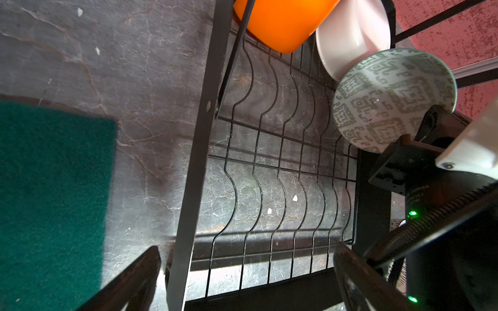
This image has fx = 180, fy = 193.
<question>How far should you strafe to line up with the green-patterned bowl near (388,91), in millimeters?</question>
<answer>right 195 mm</answer>
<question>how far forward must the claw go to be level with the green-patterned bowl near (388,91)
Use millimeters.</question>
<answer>about 184 mm</answer>
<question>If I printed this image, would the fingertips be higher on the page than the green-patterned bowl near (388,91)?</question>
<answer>no</answer>
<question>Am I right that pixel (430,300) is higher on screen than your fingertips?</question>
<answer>no</answer>
